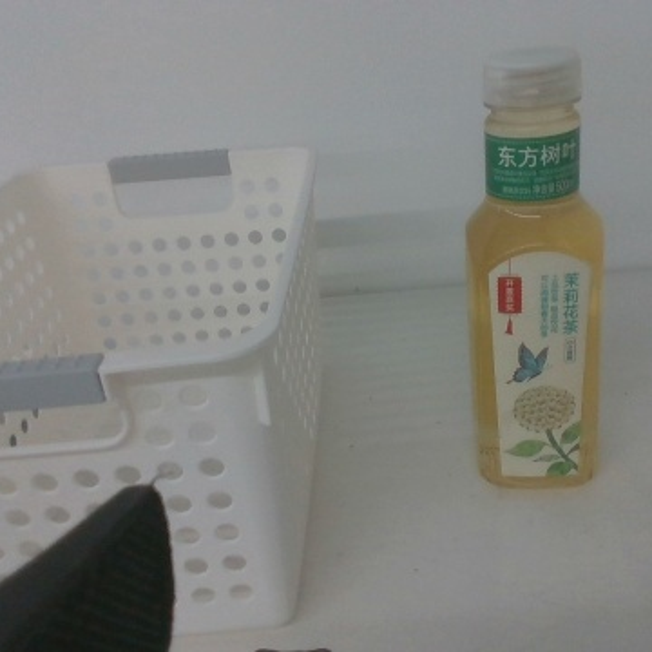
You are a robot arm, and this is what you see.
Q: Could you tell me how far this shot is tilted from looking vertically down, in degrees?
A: 64
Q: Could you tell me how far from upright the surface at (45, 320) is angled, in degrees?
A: 1
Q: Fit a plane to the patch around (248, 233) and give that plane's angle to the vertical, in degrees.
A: 2
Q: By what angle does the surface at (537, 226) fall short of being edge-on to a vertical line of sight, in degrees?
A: 31
